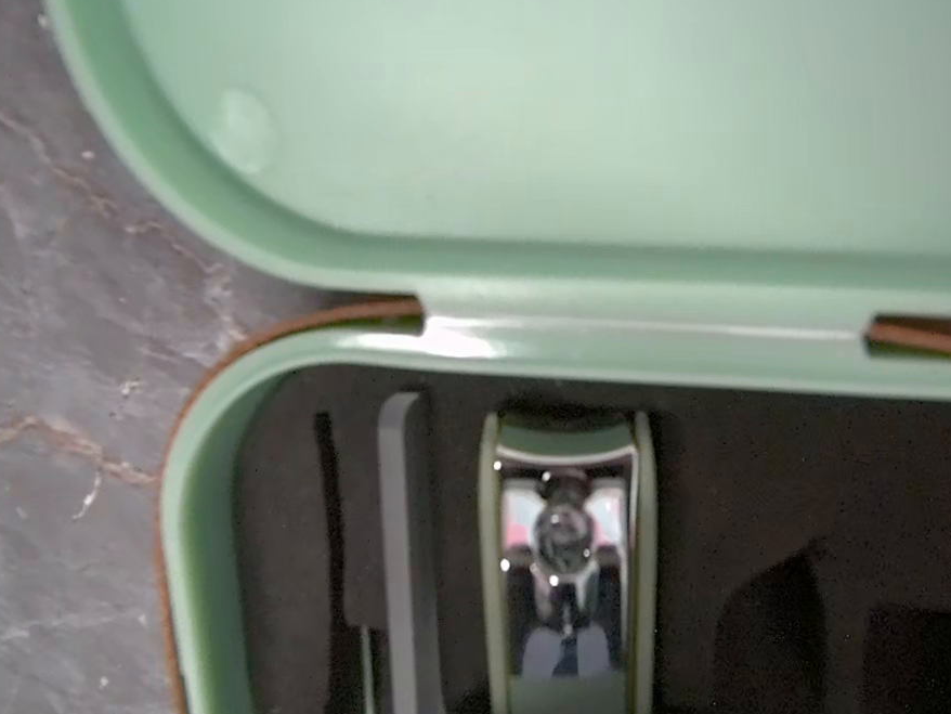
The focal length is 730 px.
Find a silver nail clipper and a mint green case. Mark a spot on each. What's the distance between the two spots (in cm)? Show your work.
Silver nail clipper: at (561, 477), depth ≈ 7.4 cm
Mint green case: at (684, 38), depth ≈ 6.3 cm
Offset across the image ≈ 3.8 cm
Depth offset = 7.4 - 6.3 = 1.1 cm
Straight-line distance = √(offset across the image² + depth offset²) = √(3.8² + 1.1²) = 4.0 cm
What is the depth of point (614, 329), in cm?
6.8
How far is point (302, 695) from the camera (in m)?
0.095
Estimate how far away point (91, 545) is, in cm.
10.7
